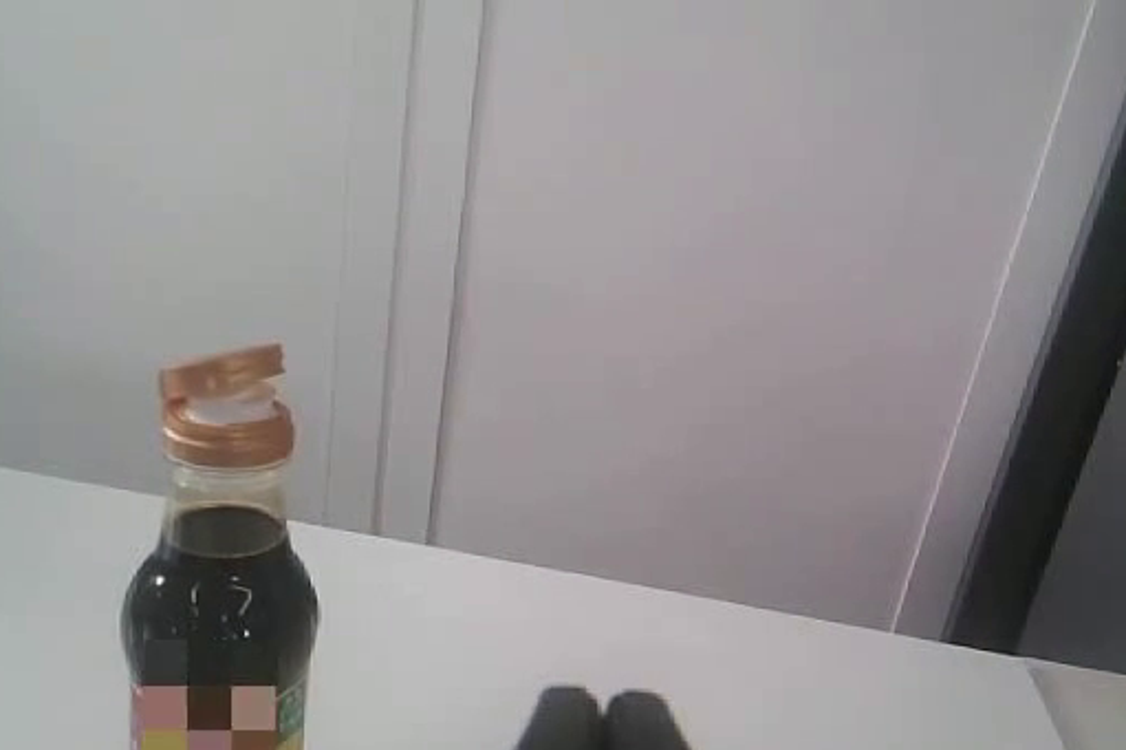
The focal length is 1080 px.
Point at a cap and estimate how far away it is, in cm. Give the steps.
Pixel: (223, 418)
Edge pixels: (217, 355), (232, 469)
Apparent span = √((232 − 217)² + (469 − 355)²) = 115 px
Physical span ≈ 3.6 cm
Depth = focal length × physical span ÷ apparent span = 1080 × 3.6 ÷ 115 = 33.8 cm
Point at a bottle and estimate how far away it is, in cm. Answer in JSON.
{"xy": [219, 623], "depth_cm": 36.5}
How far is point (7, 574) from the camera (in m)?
0.670
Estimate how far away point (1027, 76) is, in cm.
101.1
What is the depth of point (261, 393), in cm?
35.6
